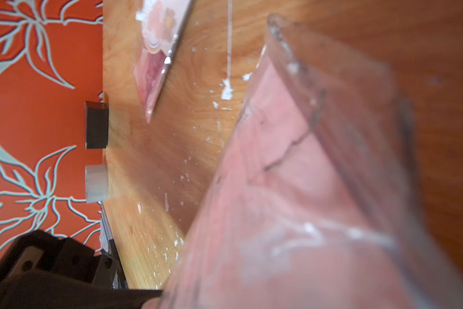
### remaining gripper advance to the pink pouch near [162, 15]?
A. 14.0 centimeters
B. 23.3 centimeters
A.

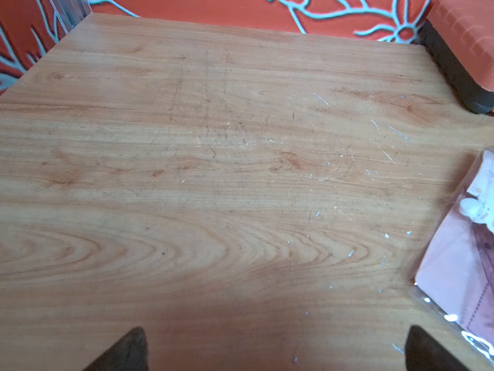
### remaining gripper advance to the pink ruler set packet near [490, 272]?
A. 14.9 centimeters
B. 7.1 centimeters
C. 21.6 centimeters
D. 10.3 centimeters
B.

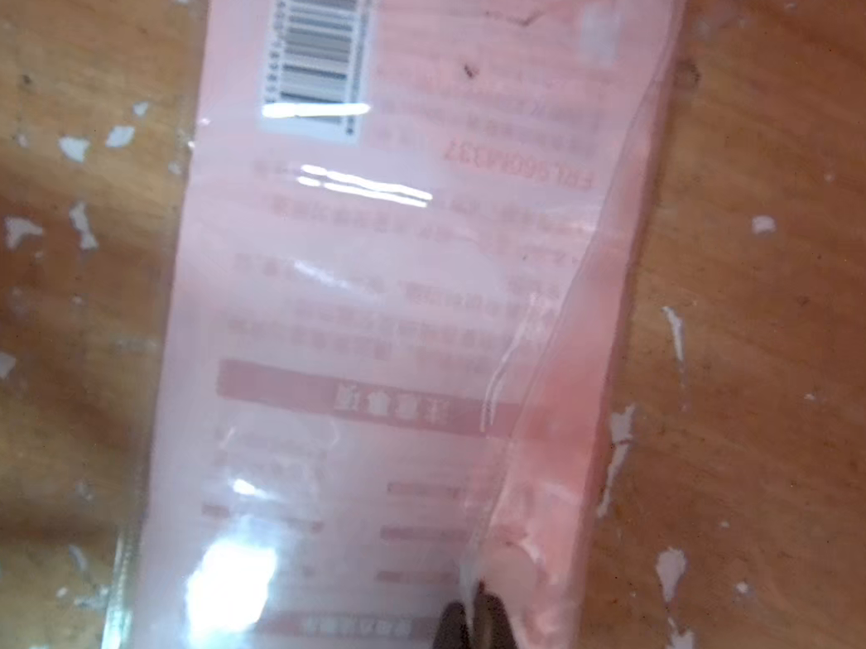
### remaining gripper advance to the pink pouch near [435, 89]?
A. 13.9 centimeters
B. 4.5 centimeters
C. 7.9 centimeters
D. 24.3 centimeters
B.

